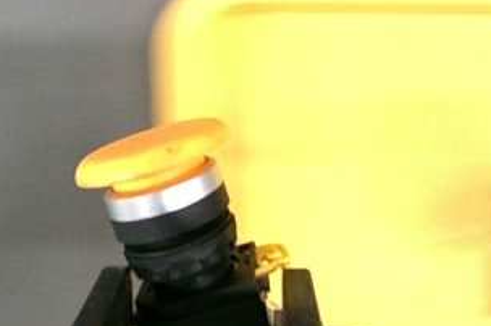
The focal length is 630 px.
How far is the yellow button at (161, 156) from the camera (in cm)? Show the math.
Real size ~ 3.9 cm
Endpoints: (78, 184), (229, 134)
Size in pixels = sqrt((229 - 78)**2 + (184 - 134)**2) = 159 px
Depth = focal length * real size / size in pixels = 630 * 3.9 / 159 = 15.5 cm
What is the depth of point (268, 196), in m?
0.33
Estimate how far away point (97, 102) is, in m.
0.32
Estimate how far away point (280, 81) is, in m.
0.31
